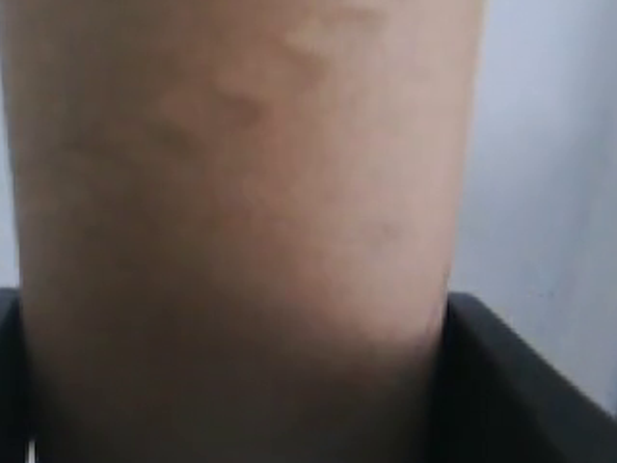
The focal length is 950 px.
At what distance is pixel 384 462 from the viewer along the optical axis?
0.347ft

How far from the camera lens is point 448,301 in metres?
0.118

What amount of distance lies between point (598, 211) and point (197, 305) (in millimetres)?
179

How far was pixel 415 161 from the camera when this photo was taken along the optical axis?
8.8cm

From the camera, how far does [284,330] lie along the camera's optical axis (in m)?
0.090

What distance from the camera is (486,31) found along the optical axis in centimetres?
23.7

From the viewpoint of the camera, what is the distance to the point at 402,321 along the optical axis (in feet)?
0.319

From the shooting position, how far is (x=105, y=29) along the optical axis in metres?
0.075

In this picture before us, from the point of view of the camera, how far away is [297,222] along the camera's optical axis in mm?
84

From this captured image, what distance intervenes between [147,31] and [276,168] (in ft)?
0.053

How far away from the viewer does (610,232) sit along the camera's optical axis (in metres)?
0.245

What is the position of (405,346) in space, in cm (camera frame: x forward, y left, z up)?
(10.0, -1.0, -1.1)

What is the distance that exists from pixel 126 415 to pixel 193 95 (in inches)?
1.39

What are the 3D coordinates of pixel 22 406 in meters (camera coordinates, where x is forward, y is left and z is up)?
(0.107, 0.032, -0.019)

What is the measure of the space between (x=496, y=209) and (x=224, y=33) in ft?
0.601

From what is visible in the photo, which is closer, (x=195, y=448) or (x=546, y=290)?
(x=195, y=448)

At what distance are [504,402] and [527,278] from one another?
0.162 metres

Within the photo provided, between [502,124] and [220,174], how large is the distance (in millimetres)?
173

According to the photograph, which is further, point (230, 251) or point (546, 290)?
point (546, 290)

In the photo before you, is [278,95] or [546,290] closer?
[278,95]

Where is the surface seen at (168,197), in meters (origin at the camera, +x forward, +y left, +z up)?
(0.082, 0.012, 0.003)
